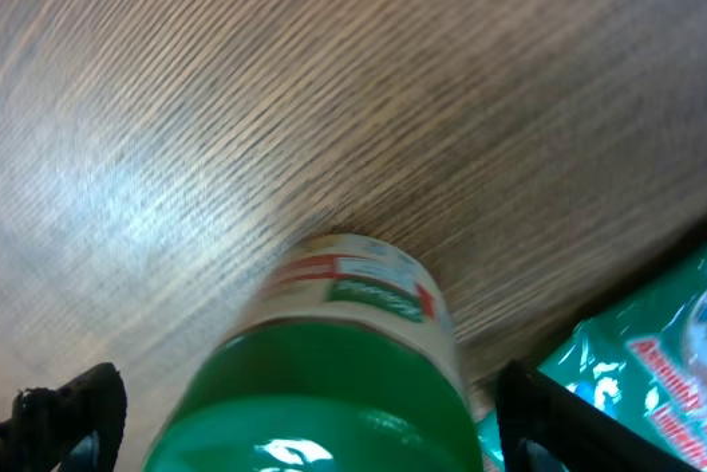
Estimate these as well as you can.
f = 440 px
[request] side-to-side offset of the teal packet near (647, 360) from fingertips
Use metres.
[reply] About 0.101 metres right, I think.
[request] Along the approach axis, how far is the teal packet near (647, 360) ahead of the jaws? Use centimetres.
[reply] It's 2.8 centimetres.
